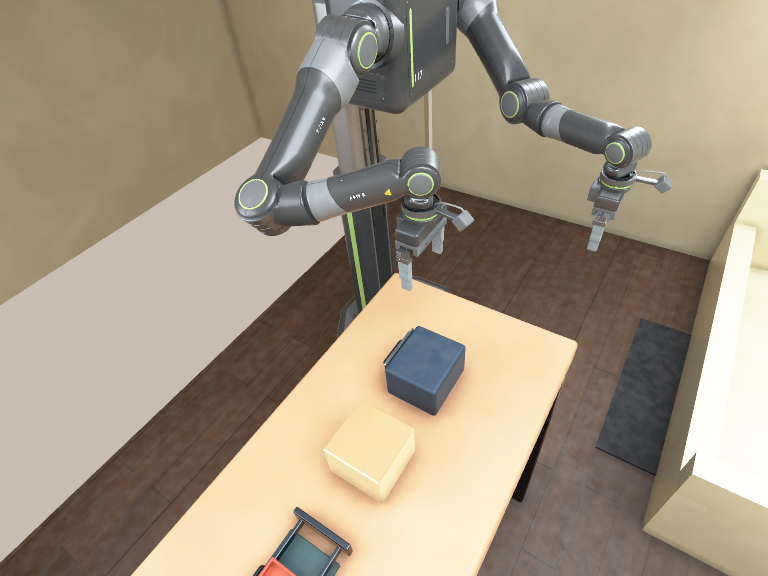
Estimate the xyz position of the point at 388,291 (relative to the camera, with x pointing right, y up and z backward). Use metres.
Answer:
(0.012, -0.009, -1.236)

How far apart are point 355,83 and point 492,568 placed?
1.428 m

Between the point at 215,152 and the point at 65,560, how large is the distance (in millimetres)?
2561

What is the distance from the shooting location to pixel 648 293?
218.8cm

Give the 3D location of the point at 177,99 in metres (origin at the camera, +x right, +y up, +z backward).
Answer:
(-1.294, 1.181, -2.937)

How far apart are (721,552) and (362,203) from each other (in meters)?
1.450

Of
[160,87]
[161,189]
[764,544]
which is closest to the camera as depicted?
[764,544]

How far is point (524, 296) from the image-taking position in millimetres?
2237

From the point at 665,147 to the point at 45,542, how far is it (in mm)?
2890

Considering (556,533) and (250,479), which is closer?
(250,479)

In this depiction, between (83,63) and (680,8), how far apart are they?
9.055 feet

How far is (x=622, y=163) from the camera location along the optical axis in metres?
0.916

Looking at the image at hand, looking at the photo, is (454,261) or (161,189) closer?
(454,261)

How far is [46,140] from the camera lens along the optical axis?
2411 mm

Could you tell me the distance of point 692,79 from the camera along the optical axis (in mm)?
1882

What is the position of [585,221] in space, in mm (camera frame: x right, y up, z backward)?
(1095, 361, -2548)

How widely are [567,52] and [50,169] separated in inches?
103.64

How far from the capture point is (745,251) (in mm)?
1911

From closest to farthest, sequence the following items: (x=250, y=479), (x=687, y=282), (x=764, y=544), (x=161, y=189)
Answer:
(x=250, y=479)
(x=764, y=544)
(x=687, y=282)
(x=161, y=189)

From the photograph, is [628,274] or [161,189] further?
[161,189]

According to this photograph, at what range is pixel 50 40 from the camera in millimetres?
2281

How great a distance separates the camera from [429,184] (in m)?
0.750

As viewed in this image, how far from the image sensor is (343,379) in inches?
41.42
